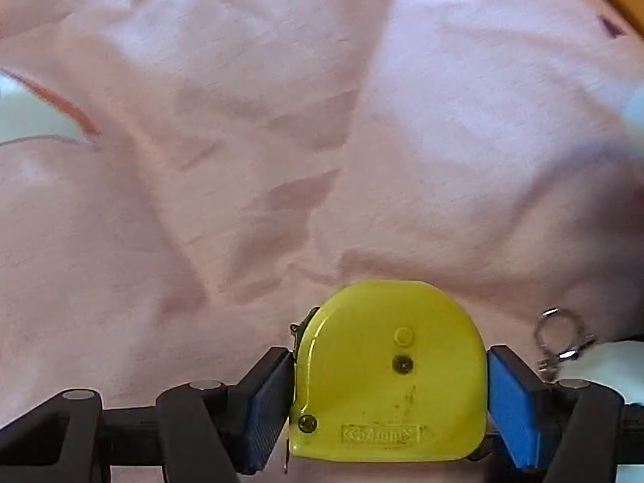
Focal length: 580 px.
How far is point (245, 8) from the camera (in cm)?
24.8
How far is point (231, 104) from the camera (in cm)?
23.6
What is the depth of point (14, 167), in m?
0.182
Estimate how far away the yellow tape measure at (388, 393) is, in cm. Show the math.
True span ≈ 4.6 cm
Edge pixels: (388, 280), (388, 463)
Span in pixels = 463 − 280 = 183 px
Depth = focal length × true span / span in pixels = 580 × 4.6 / 183 = 14.6 cm
